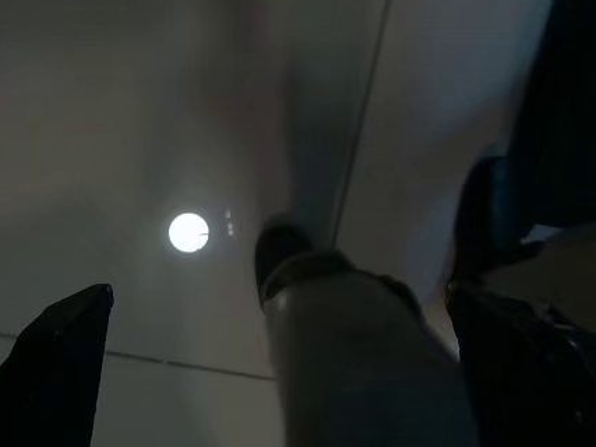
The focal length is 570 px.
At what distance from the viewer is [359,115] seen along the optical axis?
0.608 metres

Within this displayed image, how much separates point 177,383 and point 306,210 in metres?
0.239

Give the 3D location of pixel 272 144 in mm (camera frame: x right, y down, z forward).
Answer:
(-27, -81, 595)

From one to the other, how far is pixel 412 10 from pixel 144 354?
45.5 cm

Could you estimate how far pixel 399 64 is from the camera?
609 mm

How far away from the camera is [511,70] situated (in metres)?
0.633

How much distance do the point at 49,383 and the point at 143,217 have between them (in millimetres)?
521

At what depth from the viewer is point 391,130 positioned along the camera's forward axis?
0.616 meters

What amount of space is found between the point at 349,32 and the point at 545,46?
21.3 centimetres

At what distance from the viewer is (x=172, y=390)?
618 millimetres

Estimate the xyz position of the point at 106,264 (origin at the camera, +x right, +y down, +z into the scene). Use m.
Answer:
(-0.200, 0.043, 0.578)

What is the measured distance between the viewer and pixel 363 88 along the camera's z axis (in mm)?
605

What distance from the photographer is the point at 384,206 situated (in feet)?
2.051

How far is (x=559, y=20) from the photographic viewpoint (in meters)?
0.635

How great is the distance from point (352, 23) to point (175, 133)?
0.695ft

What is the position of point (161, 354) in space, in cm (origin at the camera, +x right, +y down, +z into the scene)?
(-14.8, 14.1, 60.0)

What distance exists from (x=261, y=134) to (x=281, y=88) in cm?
5.0

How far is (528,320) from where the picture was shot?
0.298ft
